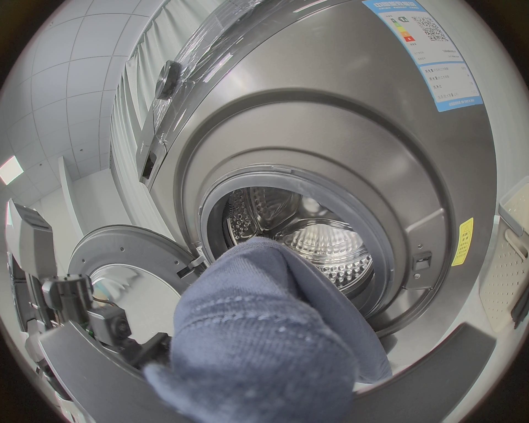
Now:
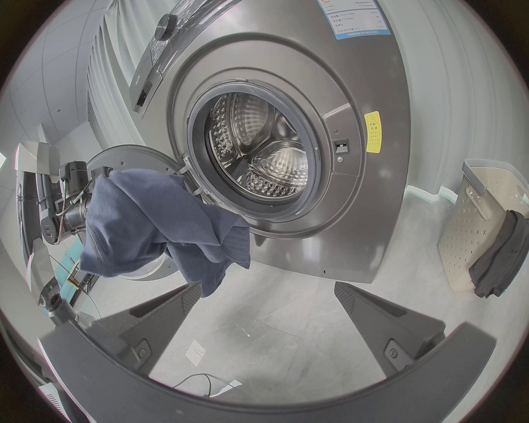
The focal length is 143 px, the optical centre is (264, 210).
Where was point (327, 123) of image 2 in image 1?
[411, 235]
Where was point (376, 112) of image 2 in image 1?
[471, 219]
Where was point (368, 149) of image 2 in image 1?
[453, 263]
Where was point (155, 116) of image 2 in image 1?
[162, 194]
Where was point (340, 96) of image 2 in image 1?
[432, 198]
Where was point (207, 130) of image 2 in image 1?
[225, 217]
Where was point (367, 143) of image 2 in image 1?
[454, 257]
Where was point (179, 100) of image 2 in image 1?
[188, 182]
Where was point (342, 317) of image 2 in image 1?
out of view
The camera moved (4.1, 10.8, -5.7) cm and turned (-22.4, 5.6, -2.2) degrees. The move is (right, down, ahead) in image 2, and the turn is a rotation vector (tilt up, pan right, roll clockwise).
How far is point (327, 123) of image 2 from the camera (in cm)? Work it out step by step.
In image 1: (411, 235)
Lens distortion: too large to triangulate
Estimated depth ≈ 16.9 cm
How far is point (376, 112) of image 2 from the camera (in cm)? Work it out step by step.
In image 1: (471, 219)
Lens distortion: too large to triangulate
Estimated depth ≈ 12.4 cm
